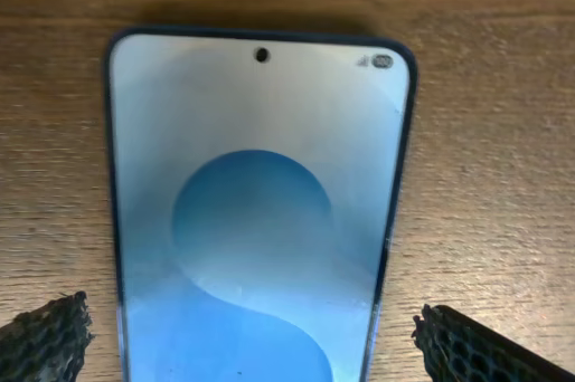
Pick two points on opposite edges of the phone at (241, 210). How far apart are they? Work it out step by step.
True size ~ 7.9 cm
Endpoints: (113, 210), (394, 210)
Size in the image = 394 - 113 = 281 px
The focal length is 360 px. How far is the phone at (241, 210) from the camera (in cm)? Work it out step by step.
Distance = focal length * true size / size in the image = 360 * 7.9 / 281 = 10.1 cm
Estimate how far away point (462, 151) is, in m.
0.104
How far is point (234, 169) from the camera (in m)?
0.097
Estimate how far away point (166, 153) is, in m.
0.096
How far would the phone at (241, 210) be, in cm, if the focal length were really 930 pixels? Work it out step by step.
Distance = focal length * true size / size in the image = 930 * 7.9 / 281 = 26.1 cm
